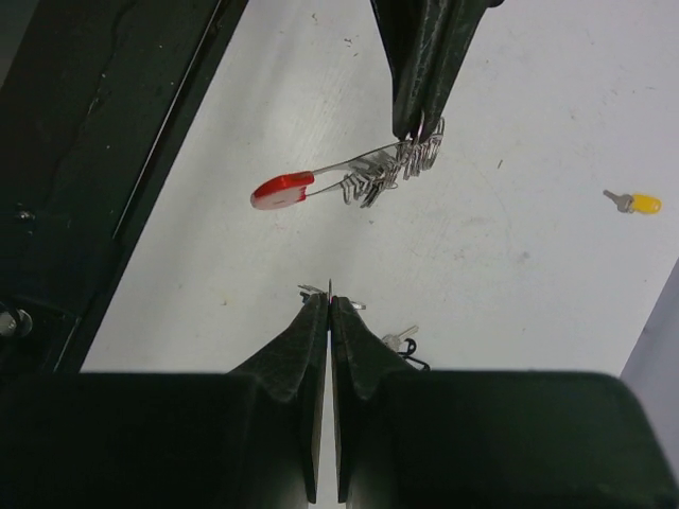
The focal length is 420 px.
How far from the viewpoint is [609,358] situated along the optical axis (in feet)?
2.046

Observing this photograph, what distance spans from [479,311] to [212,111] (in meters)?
0.406

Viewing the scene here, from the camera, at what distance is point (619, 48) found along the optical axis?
546 millimetres

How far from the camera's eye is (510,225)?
54.5cm

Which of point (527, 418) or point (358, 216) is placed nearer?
point (527, 418)

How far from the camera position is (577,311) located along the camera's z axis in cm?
59.4

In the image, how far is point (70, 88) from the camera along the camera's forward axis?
0.393 m

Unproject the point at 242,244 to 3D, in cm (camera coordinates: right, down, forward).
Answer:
(-10.4, -1.0, 45.9)

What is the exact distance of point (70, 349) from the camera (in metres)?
0.430

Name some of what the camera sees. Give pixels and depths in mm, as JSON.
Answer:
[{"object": "yellow key", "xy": [637, 203], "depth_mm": 587}, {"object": "black key", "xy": [410, 346], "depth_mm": 531}]

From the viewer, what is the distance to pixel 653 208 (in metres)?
0.593

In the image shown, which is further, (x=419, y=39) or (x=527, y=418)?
(x=419, y=39)

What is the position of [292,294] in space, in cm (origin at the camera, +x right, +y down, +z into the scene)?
(-5.2, 4.7, 48.1)

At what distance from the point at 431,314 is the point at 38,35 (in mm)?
507

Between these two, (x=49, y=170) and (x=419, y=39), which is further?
(x=49, y=170)

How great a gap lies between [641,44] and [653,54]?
0.024m

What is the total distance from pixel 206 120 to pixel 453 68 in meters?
0.347

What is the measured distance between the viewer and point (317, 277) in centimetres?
48.6
